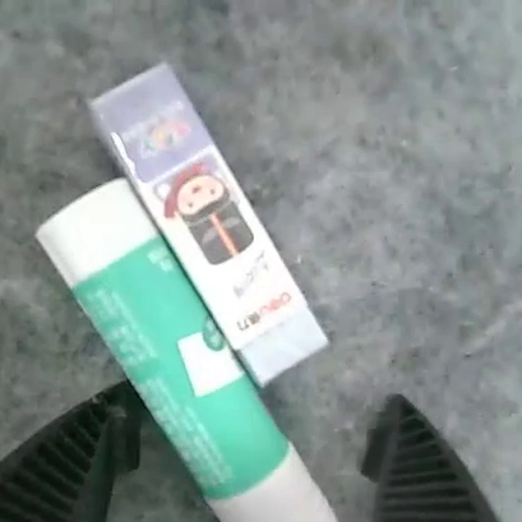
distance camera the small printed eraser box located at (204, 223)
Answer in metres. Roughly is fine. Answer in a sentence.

In this image, the depth of the small printed eraser box located at (204, 223) is roughly 0.11 m.

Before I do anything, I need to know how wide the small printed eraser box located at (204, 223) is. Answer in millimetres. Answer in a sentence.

The estimated width of the small printed eraser box located at (204, 223) is 17 mm.

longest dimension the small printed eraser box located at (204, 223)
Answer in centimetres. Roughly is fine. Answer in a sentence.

From one end to the other, the small printed eraser box located at (204, 223) is roughly 6 cm.

